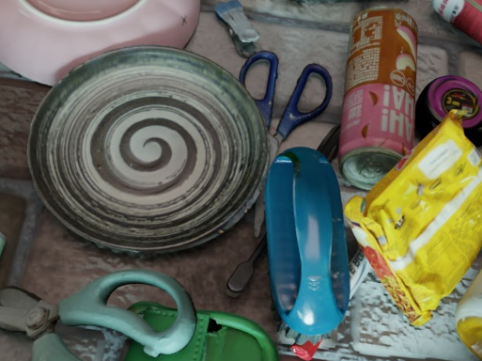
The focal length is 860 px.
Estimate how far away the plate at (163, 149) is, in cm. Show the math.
Edges: (27, 149), (269, 149)
Real span parallel to the image plane ≈ 18.3 cm
Span in pixels = 269 - 27 = 242 px
Depth = focal length · real span / span in pixels = 860 · 18.3 / 242 = 65.0 cm
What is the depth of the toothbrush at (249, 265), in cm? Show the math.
Edges: (340, 130), (228, 295)
Real span parallel to the image plane ≈ 15.1 cm
Span in pixels = √((340 - 228)² + (295 - 130)²) = 199 px
Depth = focal length · real span / span in pixels = 860 · 15.1 / 199 = 65.3 cm
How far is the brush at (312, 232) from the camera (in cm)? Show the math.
Edges: (301, 146), (313, 341)
Real span parallel to the image plane ≈ 13.3 cm
Span in pixels = √((313 - 301)² + (341 - 146)²) = 195 px
Depth = focal length · real span / span in pixels = 860 · 13.3 / 195 = 58.7 cm
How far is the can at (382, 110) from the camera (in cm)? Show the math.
Edges: (376, 7), (368, 190)
Real span parallel to the image plane ≈ 14.6 cm
Span in pixels = √((376 - 368)² + (190 - 7)²) = 183 px
Depth = focal length · real span / span in pixels = 860 · 14.6 / 183 = 68.6 cm
